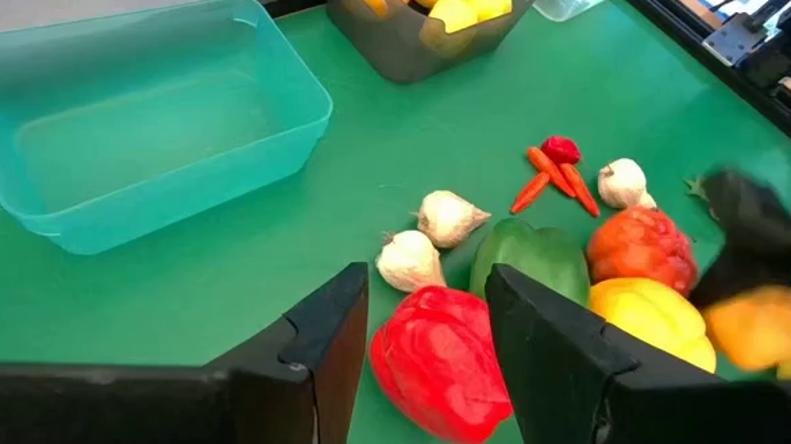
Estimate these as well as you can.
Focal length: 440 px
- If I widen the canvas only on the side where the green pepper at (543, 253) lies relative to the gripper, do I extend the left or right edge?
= right
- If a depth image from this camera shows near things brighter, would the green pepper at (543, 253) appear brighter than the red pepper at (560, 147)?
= yes
